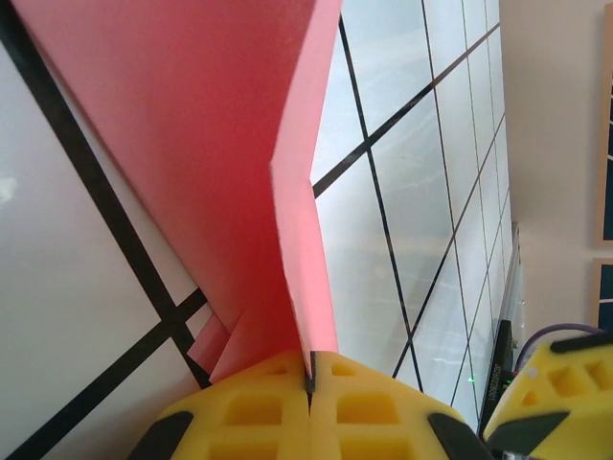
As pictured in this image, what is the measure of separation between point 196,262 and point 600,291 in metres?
0.731

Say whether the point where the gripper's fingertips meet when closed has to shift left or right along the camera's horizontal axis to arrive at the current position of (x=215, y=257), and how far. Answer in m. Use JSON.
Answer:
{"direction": "left", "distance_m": 0.018}

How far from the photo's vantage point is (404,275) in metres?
0.178

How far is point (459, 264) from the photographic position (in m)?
0.270

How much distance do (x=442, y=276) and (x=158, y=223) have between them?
20.2 cm

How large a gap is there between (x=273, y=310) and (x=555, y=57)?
56.1 centimetres

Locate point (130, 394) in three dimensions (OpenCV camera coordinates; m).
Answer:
(-0.031, 0.029, 0.067)

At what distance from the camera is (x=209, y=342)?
0.081m

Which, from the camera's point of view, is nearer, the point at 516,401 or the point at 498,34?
the point at 516,401

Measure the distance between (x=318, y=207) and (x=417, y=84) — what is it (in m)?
0.113

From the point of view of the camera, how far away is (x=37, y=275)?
0.055 metres

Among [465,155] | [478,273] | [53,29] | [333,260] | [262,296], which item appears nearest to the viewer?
[53,29]

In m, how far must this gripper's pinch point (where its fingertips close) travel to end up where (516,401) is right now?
0.084

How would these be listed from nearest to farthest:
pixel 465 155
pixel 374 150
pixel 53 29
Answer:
pixel 53 29 < pixel 374 150 < pixel 465 155

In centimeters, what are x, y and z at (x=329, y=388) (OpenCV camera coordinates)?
(0.5, 2.9, 7.1)

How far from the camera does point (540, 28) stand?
0.464 meters

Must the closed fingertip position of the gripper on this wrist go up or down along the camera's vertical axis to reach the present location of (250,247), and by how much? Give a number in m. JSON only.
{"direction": "up", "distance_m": 0.031}

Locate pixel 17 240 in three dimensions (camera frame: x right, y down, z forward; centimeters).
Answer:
(-4.0, 0.1, 5.2)

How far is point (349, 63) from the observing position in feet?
0.431

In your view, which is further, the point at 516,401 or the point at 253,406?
the point at 516,401

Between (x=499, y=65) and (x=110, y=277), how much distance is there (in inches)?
18.62

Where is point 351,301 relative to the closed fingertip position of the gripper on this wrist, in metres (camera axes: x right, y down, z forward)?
(0.015, -0.010, 0.041)

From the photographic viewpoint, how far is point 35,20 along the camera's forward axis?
5.3 centimetres

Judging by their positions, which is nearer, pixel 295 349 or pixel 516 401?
pixel 295 349

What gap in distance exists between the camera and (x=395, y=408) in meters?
0.067

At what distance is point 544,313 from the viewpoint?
2.199 ft
